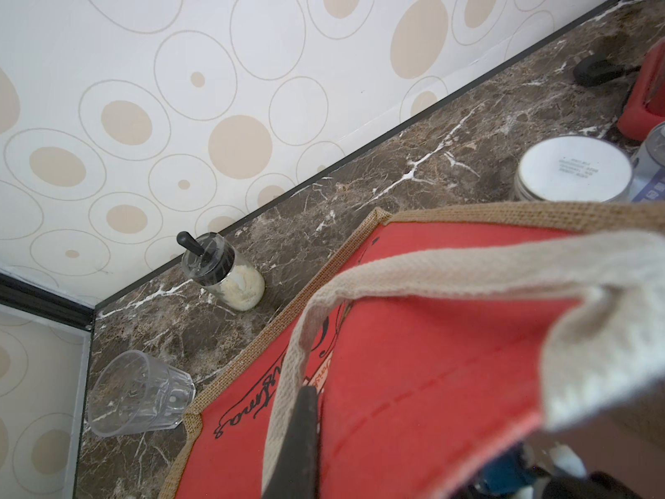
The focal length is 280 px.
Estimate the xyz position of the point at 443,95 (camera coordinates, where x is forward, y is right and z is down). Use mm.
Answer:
(545, 211, -277)

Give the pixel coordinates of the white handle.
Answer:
(440,267)

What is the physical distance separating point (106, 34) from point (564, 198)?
1.649 feet

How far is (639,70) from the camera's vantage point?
422mm

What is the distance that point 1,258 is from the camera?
40.9cm

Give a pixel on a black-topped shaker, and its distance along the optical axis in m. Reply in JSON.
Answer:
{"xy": [225, 277], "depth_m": 0.347}

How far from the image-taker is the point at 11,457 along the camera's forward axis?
14.13 inches

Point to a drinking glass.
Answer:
[139, 395]

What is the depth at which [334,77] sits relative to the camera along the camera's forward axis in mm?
445

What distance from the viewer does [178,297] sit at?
46.3cm

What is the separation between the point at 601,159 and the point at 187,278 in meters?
0.56

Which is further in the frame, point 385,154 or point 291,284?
point 385,154

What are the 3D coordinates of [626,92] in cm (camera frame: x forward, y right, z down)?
(42.1, 42.0, -21.1)

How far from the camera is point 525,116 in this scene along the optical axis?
0.45 m

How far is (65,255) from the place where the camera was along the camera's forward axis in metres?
0.45

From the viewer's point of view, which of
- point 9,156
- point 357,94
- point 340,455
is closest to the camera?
point 340,455

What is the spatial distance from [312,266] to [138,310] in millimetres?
325

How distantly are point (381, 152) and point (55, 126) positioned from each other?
466mm

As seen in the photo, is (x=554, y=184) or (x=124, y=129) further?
(x=124, y=129)

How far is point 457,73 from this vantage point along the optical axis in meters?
0.53
